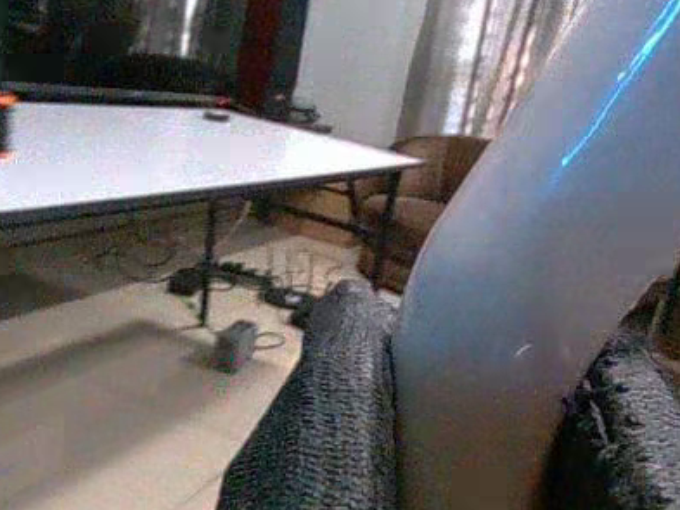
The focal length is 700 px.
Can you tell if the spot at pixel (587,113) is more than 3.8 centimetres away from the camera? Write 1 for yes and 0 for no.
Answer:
1
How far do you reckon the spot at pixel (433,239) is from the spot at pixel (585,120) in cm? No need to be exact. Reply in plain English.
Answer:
Between the spot at pixel (433,239) and the spot at pixel (585,120), the distance is 2 centimetres.
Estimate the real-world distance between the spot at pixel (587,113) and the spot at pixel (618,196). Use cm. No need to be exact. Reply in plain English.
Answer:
As the crow flies, the spot at pixel (587,113) to the spot at pixel (618,196) is 1 centimetre.
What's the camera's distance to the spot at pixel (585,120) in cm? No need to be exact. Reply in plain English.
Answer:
Measured from the camera, the spot at pixel (585,120) is 7 centimetres away.
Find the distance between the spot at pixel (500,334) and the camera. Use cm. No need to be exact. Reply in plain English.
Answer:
From the viewpoint of this photo, the spot at pixel (500,334) is 7 centimetres away.
